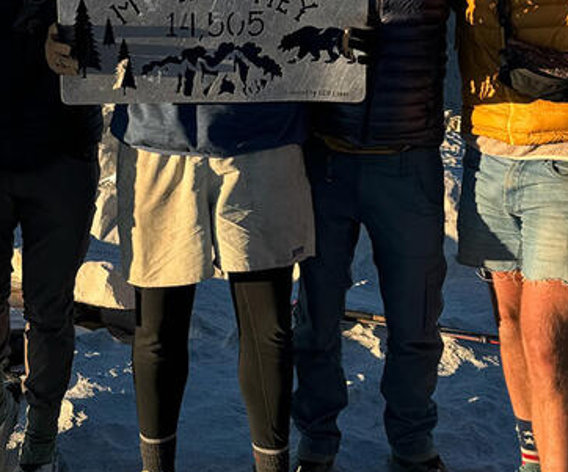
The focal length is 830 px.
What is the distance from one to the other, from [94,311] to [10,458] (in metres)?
3.06

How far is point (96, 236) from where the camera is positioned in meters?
9.75

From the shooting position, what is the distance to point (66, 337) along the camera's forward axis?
4606 millimetres

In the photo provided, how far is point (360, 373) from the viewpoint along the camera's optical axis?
7294mm

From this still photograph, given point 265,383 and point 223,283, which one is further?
point 223,283

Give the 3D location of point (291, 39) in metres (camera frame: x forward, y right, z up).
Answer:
(3.75, 0.03, 0.90)

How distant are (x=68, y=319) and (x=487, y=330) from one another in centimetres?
545

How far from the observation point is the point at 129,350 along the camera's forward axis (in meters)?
7.40

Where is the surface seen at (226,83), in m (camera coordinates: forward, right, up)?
(3.79, -0.27, 0.70)

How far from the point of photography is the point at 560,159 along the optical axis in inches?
158

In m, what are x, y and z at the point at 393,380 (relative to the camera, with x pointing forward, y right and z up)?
(4.85, 0.61, -0.81)

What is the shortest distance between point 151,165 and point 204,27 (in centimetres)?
71

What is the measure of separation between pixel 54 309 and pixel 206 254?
3.45ft

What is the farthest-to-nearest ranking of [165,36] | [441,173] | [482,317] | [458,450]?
1. [482,317]
2. [458,450]
3. [441,173]
4. [165,36]

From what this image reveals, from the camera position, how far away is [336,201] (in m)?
4.40

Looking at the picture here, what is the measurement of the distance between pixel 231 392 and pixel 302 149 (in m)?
3.02

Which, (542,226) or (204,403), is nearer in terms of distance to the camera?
(542,226)

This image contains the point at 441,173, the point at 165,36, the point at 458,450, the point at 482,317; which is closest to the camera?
the point at 165,36

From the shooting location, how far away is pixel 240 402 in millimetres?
6555

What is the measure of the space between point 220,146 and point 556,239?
5.37 ft

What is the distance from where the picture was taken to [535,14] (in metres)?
3.97

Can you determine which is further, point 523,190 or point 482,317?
point 482,317

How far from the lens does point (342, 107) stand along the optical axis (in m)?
4.24
